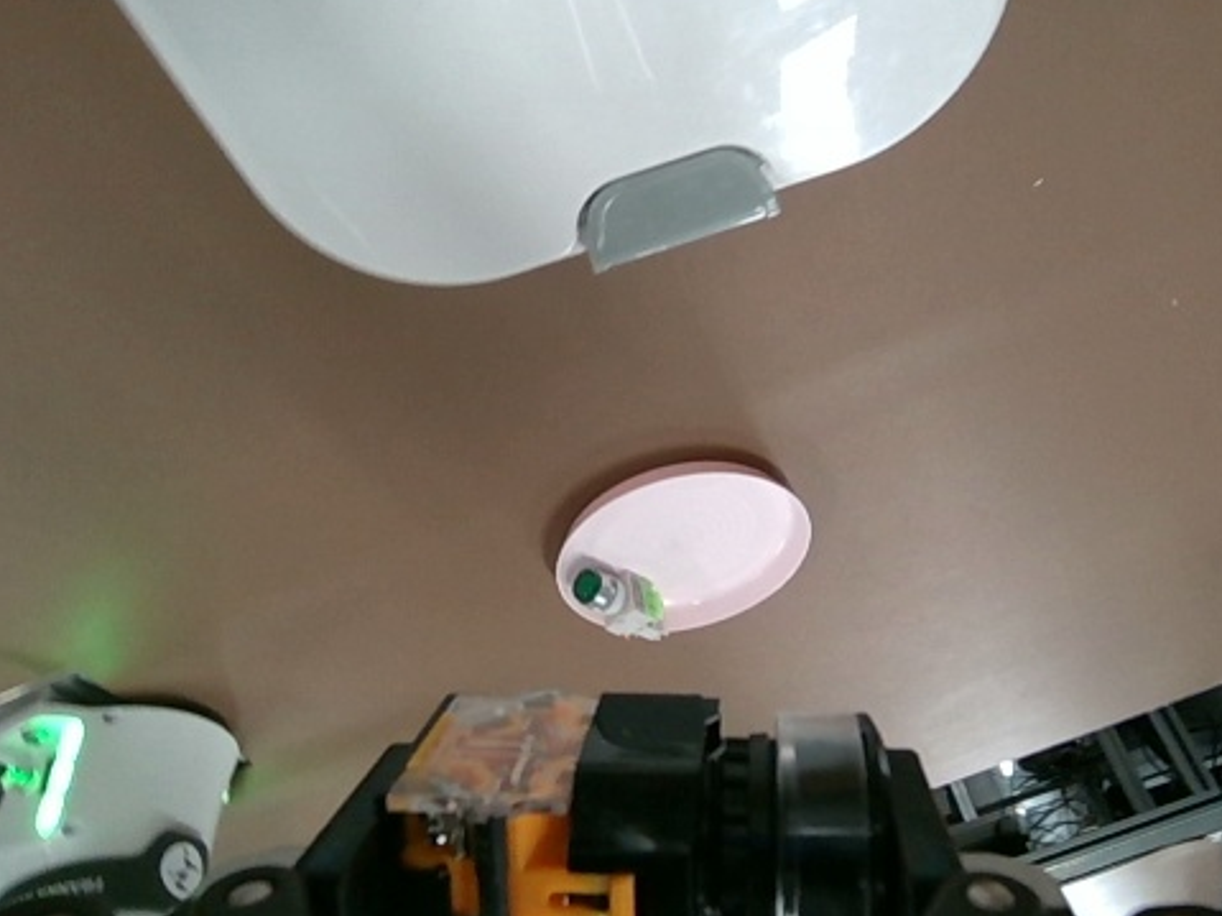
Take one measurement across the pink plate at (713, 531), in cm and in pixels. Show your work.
True size ~ 18.3 cm
Edges: (557, 570), (811, 524)
Apparent size = sqrt((811 - 557)**2 + (570 - 524)**2) = 258 px
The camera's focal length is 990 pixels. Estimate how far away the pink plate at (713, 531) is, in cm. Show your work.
Distance = focal length * true size / apparent size = 990 * 18.3 / 258 = 70.2 cm
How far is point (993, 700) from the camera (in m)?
1.05
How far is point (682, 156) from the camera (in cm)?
30.6
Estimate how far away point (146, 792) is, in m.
0.68
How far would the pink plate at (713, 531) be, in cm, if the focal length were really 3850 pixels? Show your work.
Distance = focal length * true size / apparent size = 3850 * 18.3 / 258 = 273.1 cm
